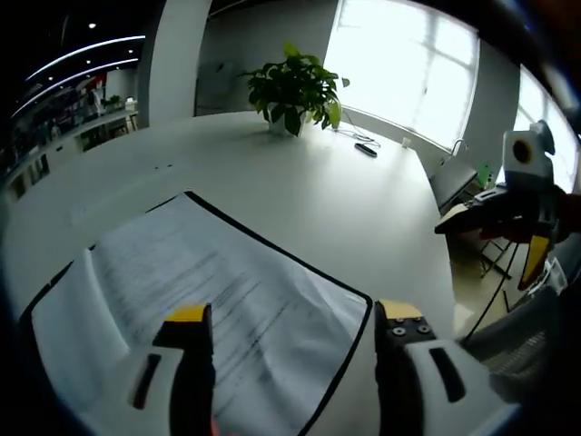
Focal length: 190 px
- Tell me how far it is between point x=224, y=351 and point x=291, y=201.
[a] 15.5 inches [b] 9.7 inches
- b
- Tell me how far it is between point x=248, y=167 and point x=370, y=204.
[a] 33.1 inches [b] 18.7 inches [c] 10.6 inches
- c
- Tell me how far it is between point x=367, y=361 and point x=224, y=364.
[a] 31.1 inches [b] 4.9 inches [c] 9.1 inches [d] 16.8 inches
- b
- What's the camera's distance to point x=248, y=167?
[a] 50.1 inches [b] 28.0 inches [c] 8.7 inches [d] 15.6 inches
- d
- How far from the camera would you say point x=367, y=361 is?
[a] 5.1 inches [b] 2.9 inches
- a
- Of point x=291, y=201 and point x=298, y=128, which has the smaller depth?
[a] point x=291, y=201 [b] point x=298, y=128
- a
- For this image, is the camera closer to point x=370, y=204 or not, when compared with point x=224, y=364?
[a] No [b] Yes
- a
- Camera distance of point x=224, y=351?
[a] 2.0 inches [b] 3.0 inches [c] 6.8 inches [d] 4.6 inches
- d
